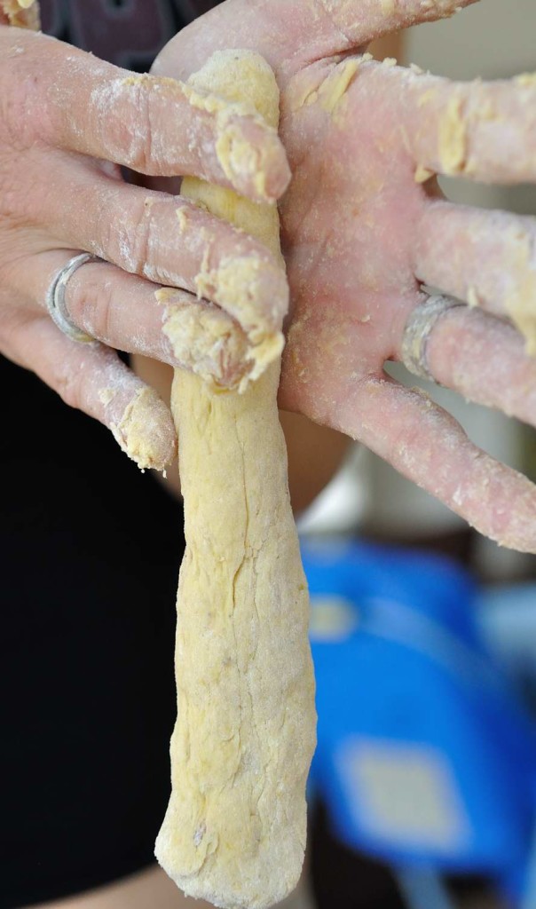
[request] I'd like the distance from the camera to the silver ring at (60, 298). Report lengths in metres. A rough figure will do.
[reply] 0.34 metres
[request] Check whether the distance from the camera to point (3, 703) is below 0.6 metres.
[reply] yes
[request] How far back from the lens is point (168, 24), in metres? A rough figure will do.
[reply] 0.38 metres
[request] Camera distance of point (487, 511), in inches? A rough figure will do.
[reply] 12 inches
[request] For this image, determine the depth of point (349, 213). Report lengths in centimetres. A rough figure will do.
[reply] 32 centimetres
